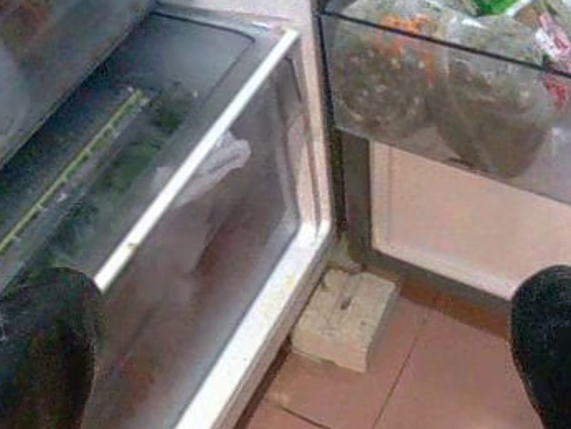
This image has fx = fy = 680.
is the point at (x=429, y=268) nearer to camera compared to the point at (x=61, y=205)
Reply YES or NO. NO.
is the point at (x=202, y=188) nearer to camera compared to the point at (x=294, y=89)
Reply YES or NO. YES.
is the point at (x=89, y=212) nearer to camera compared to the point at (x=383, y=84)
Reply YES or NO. NO.
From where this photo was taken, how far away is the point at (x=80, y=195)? 50.2 cm.
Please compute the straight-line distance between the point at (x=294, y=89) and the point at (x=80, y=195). 22.2 cm.
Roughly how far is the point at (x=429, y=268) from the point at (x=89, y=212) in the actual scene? 39.1 cm.
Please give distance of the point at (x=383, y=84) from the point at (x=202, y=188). 16.6 cm.
